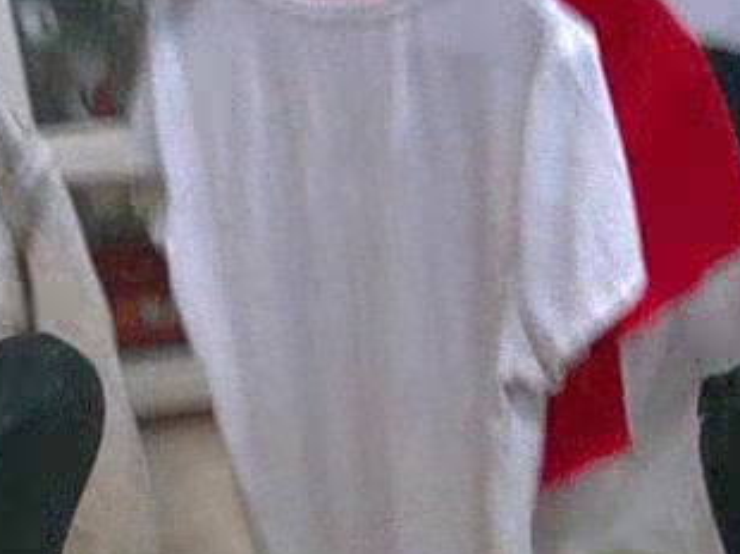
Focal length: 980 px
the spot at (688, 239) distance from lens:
21 inches.
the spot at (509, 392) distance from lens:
23 inches.
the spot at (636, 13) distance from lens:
20 inches.
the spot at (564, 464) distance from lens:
25 inches.
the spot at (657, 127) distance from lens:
20 inches.
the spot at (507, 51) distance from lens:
20 inches.
